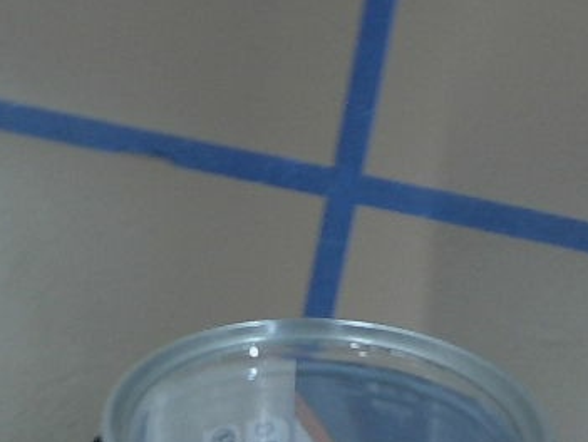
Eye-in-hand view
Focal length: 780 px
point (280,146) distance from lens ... 253 mm.
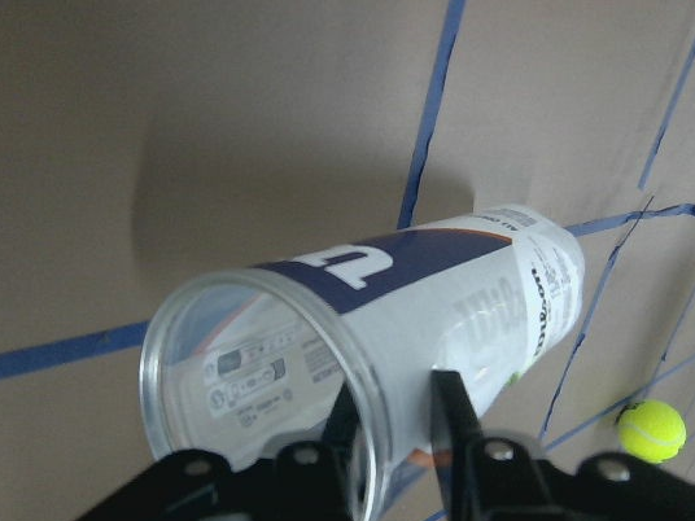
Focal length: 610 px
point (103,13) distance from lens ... 168 mm.
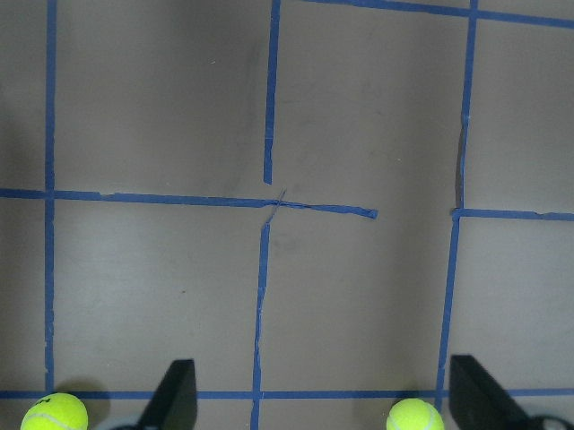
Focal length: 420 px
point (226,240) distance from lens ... 490 mm.
